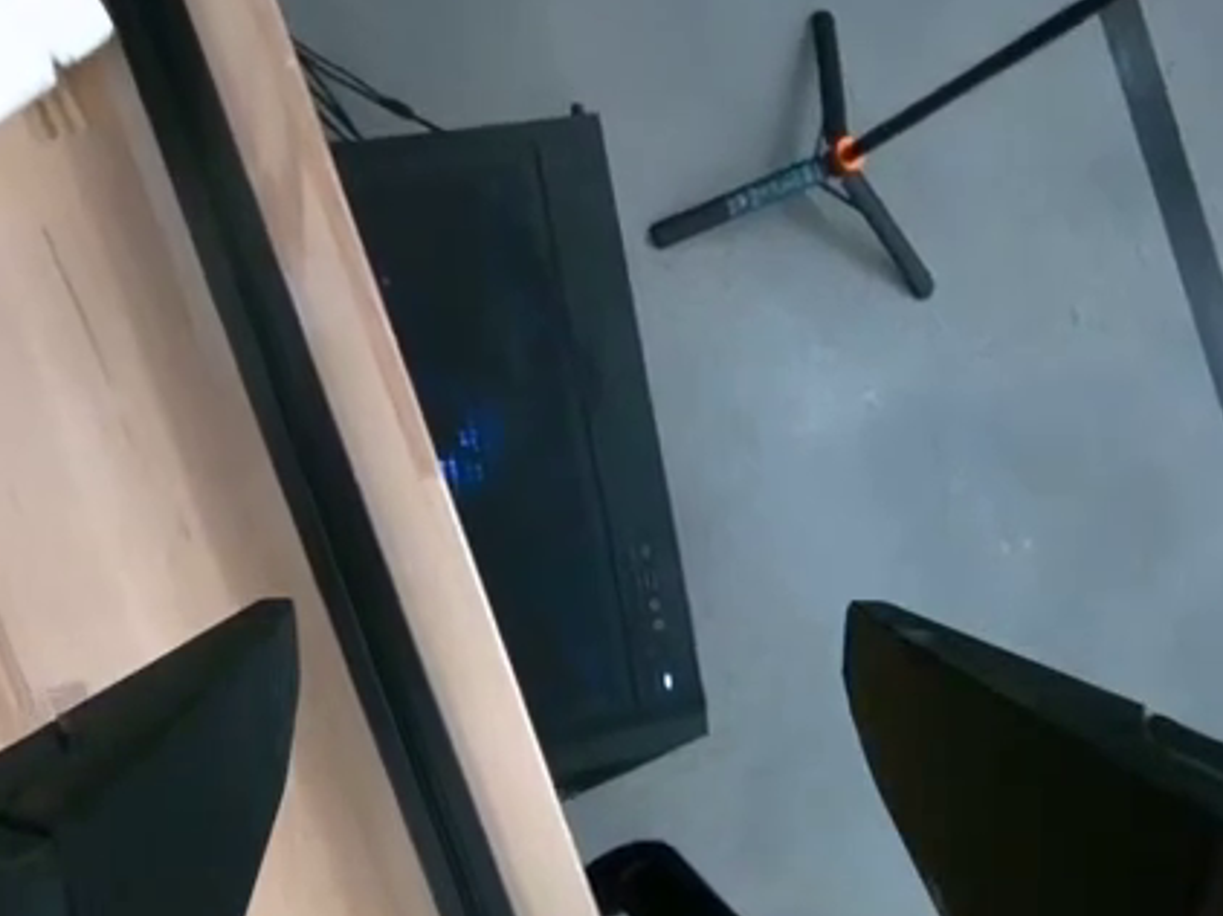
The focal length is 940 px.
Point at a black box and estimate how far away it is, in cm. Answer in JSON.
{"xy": [540, 444], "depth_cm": 64.4}
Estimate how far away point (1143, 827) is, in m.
0.064
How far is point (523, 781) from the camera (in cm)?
28.2
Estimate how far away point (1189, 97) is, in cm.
134.7
